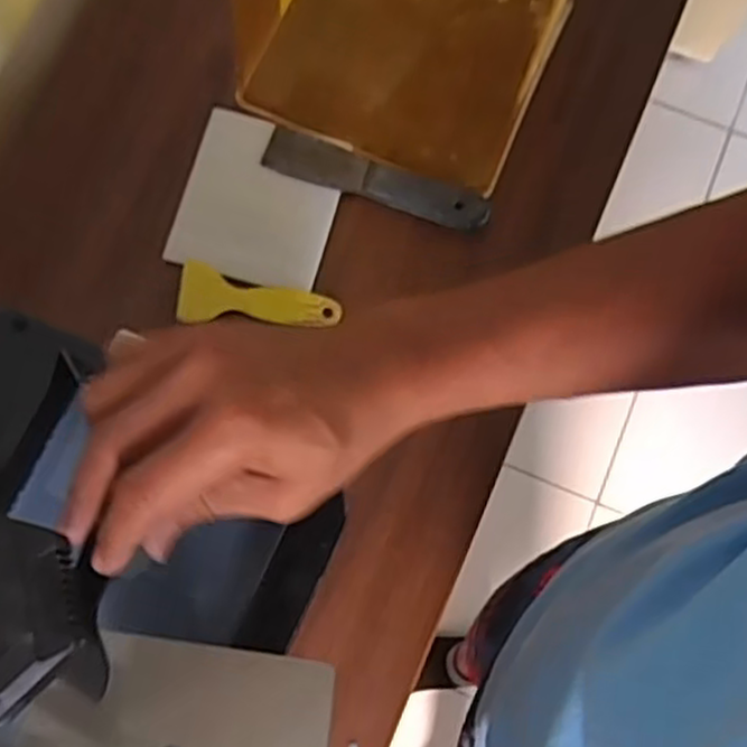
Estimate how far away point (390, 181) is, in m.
0.679
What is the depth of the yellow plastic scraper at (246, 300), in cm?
66.5
